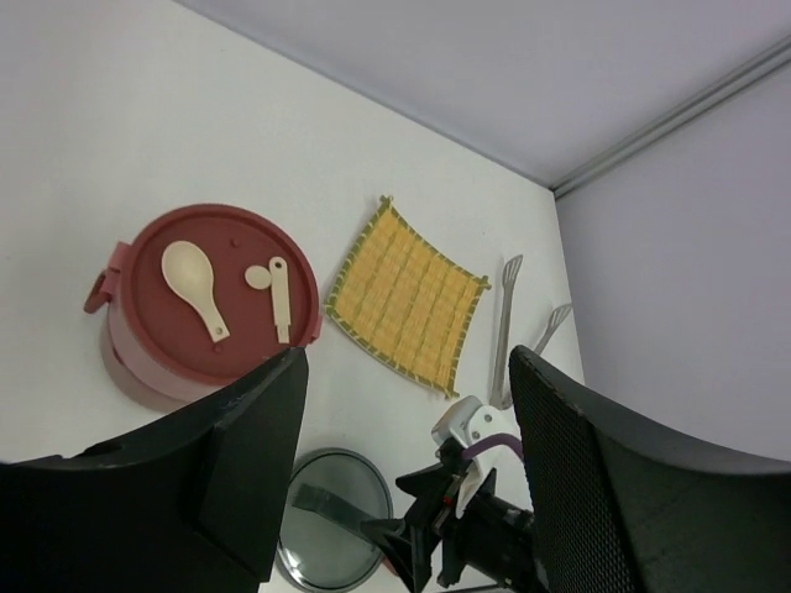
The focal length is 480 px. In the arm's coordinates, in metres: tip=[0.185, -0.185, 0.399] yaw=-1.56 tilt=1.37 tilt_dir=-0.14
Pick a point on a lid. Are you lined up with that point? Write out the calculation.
Lid: at (237, 240)
Where the gripper would land if lowered straight down: (157, 467)
Gap right in the picture ≈ -0.002 m
Gap up in the picture ≈ 0.159 m
Picture right, in the arm's axes = (cos(yaw), sin(yaw)) = (cos(-1.56), sin(-1.56)) = (0.011, -1.000)
Picture up, in the arm's axes = (-sin(yaw), cos(yaw)) = (1.000, 0.011)
Move = gap right * picture right + gap up * picture up = -0.002 * (0.011, -1.000) + 0.159 * (1.000, 0.011) = (0.159, 0.004) m
New position = tip + move = (0.185, -0.185) + (0.159, 0.004) = (0.344, -0.181) m
Length of the move = sqrt(0.159^2 + 0.004^2) = 0.159 m
Lined up (within 0.02 m)? 0.159 >= 0.02, so no
